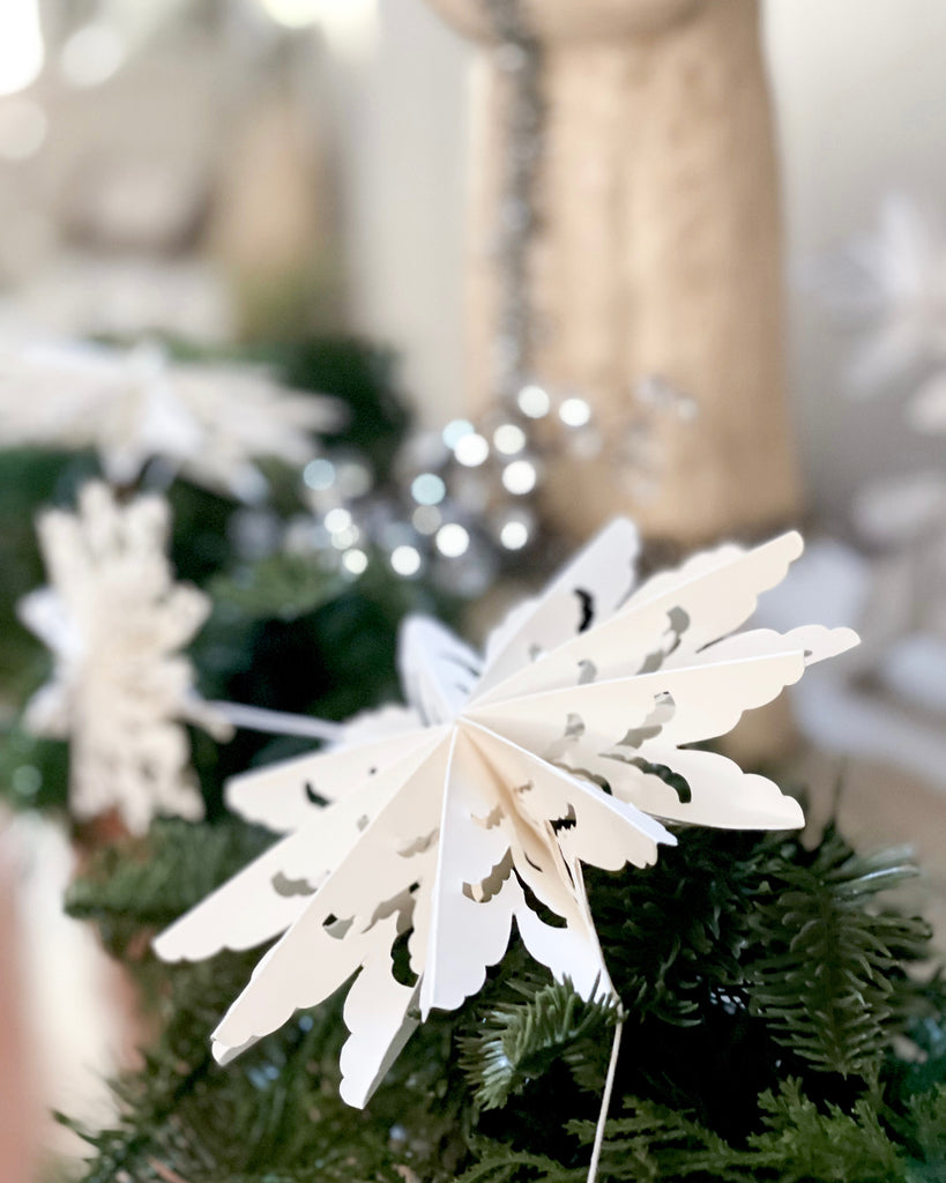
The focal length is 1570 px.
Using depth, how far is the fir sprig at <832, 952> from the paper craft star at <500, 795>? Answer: 59 millimeters
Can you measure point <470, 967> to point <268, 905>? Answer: 51 millimeters
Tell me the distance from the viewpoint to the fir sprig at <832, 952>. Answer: 253 millimeters
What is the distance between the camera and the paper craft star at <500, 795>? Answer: 263 millimeters
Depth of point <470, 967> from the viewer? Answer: 240 millimeters
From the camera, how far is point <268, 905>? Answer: 277 millimeters
